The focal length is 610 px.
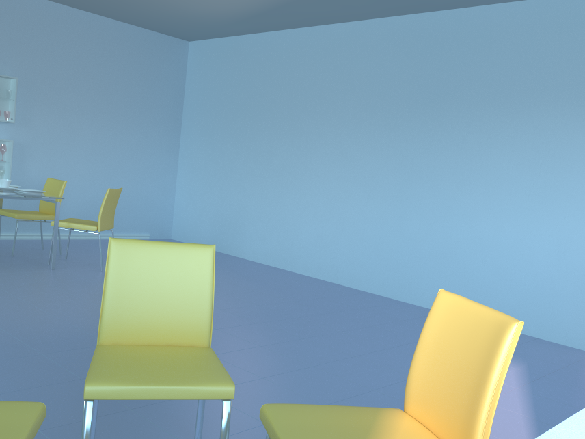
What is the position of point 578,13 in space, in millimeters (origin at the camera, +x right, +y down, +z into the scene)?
(2078, -1497, 4380)

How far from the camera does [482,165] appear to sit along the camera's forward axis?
4.70 metres

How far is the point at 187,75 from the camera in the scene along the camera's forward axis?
7.62 meters

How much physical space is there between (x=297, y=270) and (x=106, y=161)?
2652 millimetres

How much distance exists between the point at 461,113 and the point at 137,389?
3.99 meters

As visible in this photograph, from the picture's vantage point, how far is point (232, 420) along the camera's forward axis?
7.66 ft

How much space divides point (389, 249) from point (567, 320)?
1.59m

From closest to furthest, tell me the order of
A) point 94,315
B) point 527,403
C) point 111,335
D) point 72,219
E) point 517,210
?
point 111,335, point 527,403, point 94,315, point 517,210, point 72,219

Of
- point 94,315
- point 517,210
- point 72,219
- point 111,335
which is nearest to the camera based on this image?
point 111,335

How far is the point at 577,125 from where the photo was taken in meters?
4.26

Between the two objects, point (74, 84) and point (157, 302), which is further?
point (74, 84)

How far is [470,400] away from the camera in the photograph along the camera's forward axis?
4.37 feet

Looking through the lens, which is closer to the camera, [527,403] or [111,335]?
[111,335]

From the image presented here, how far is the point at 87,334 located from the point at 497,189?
10.1 ft

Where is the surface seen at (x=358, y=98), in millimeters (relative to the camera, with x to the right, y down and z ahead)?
(615, -1124, 5641)

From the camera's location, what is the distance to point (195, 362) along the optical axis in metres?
1.80

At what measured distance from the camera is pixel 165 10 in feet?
20.4

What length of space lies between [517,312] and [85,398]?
3605 mm

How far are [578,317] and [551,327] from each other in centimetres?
21

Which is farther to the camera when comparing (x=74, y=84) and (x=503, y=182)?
(x=74, y=84)

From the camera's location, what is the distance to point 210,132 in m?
7.24

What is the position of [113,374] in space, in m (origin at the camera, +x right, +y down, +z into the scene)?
(-0.48, 0.41, 1.61)

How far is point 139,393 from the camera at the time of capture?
1.57 meters
